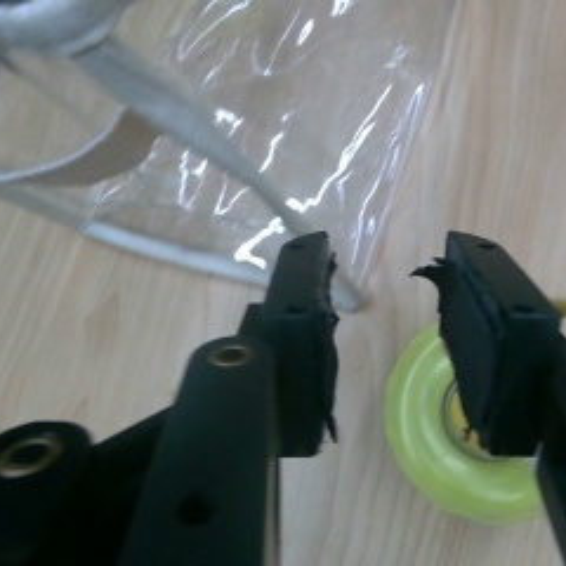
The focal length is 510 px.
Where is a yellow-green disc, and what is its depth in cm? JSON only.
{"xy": [482, 489], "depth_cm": 21.5}
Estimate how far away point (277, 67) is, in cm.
33.9
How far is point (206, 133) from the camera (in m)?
0.13
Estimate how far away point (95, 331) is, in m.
0.33
